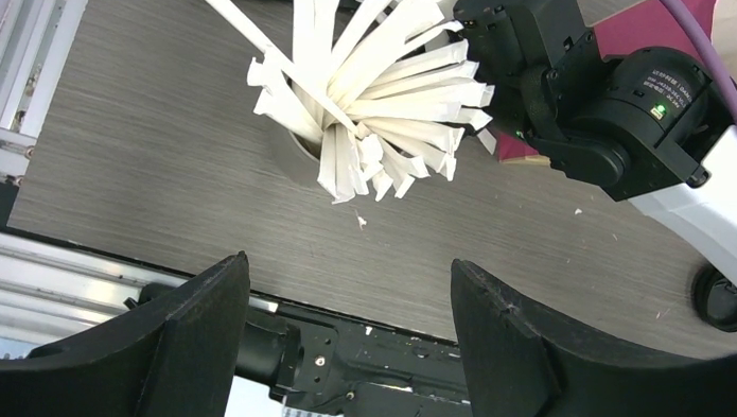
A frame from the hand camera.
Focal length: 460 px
Operator: Tell me the distance between the camera and point column 572, row 111. (in cm) A rough figure will do. Write numbers in words.
Robot: thirty centimetres
Operator: Tell me the distance between the camera and point column 306, row 228. (in cm) A rough figure will do. Write numbers in words.
Robot: forty-eight centimetres
Operator: Tell me the distance between the camera and point column 101, row 110. (in cm) A rough figure will do. Write numbers in words.
Robot: forty-three centimetres
Operator: Tell me the distance between the camera and point column 27, row 35. (in cm) A rough figure will do. Write numbers in words.
Robot: forty-three centimetres
Operator: Tell me the distance between the camera and point column 38, row 342. (in cm) A rough figure will do. Write numbers in words.
Robot: forty-one centimetres
